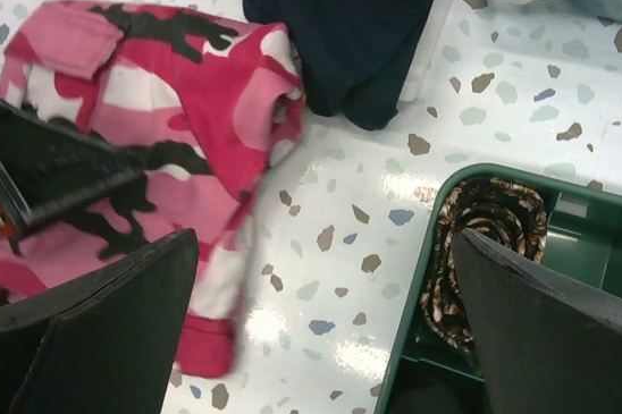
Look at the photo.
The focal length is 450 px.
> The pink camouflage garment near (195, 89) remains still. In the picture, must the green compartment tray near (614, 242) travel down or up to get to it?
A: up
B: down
A
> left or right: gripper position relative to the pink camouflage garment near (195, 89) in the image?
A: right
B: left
A
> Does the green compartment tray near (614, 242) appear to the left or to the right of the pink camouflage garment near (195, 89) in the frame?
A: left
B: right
B
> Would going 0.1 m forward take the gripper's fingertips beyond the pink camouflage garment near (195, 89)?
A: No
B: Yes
A
